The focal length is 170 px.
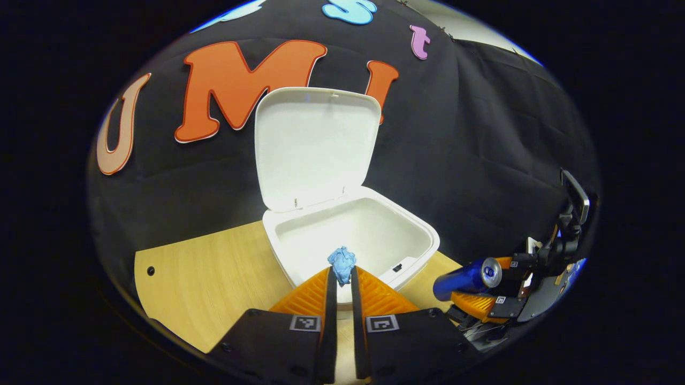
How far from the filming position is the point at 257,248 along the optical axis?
0.543 metres

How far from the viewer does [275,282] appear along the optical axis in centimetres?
43.2

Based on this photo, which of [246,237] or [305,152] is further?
[246,237]

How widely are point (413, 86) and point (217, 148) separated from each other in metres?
0.826

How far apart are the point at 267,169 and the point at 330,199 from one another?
0.151 meters

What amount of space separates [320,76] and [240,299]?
794 mm

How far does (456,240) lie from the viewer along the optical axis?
709 millimetres

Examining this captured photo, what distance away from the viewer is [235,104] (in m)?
0.320

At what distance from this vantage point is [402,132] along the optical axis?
762 mm

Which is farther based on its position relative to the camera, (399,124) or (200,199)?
(399,124)

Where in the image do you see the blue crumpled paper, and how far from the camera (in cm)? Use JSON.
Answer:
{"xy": [341, 264], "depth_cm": 11.7}

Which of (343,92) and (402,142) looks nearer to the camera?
(343,92)

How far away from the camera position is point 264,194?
0.242 m

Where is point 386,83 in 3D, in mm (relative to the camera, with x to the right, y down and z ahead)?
(174, -496, 523)

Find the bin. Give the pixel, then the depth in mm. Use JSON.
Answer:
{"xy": [347, 240], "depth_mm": 432}

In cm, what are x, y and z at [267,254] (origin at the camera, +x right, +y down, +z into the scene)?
(-26.7, 24.5, 53.2)

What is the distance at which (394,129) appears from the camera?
2.362 feet

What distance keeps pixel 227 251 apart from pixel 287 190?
47.1 cm

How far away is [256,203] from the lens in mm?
583

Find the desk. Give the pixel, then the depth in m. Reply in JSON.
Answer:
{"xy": [214, 278], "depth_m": 0.368}
